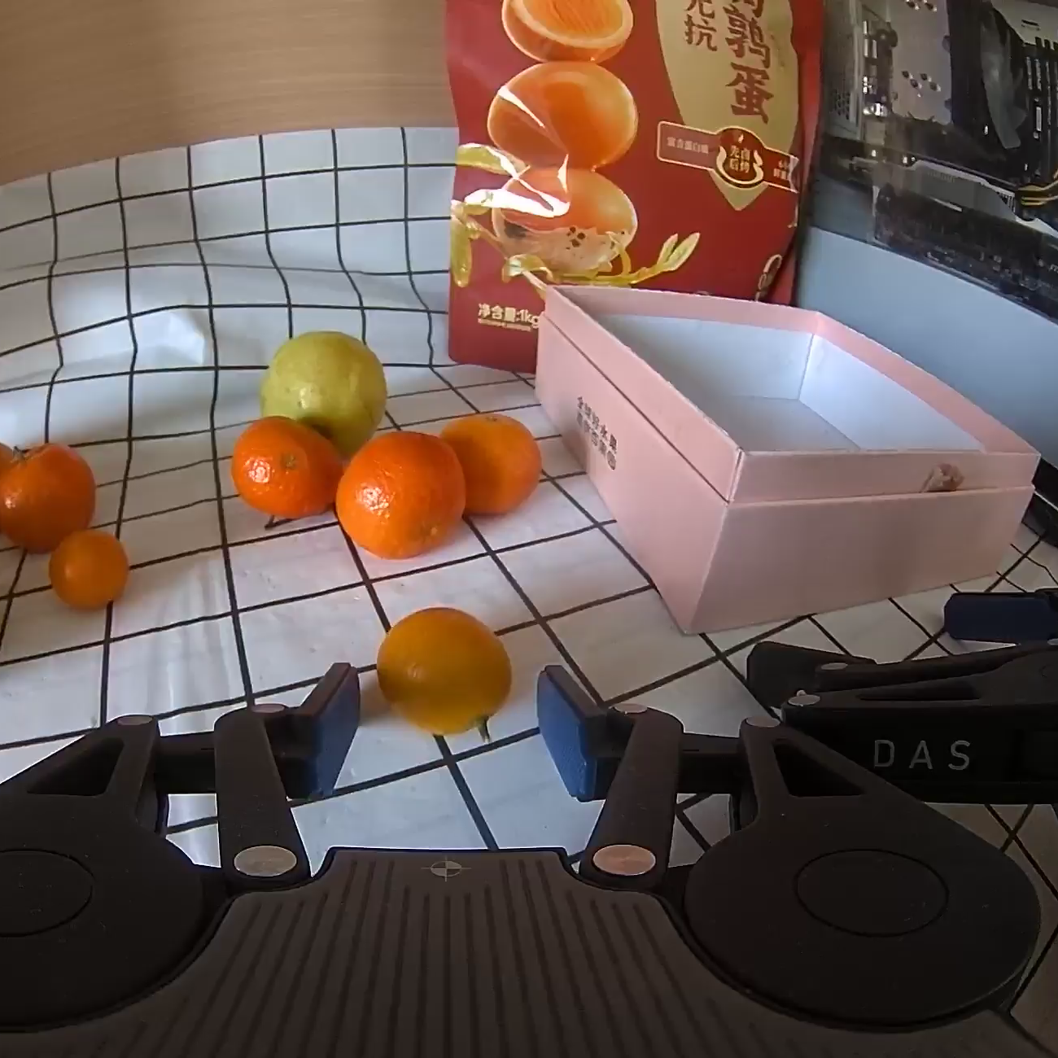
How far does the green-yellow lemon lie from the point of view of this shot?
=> 249 millimetres
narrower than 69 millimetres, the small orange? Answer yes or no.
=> yes
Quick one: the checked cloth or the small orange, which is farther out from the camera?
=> the checked cloth
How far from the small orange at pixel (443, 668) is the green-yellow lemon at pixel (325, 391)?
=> 149 millimetres
